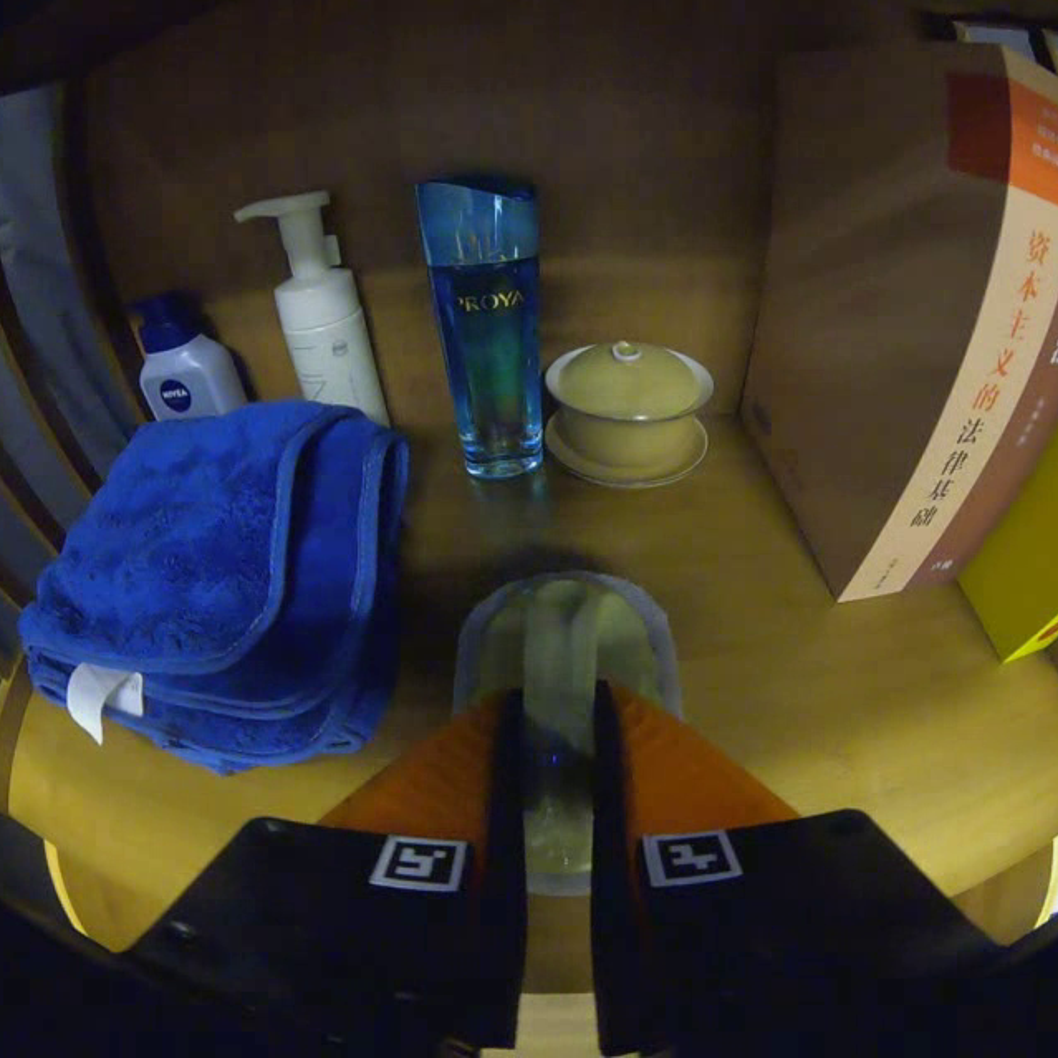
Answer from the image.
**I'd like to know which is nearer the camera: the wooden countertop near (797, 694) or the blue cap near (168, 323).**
the wooden countertop

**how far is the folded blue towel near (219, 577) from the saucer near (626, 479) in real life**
around 8.5 inches

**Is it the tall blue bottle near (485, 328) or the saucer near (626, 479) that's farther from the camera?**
the saucer

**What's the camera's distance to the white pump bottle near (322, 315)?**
around 11.1 inches

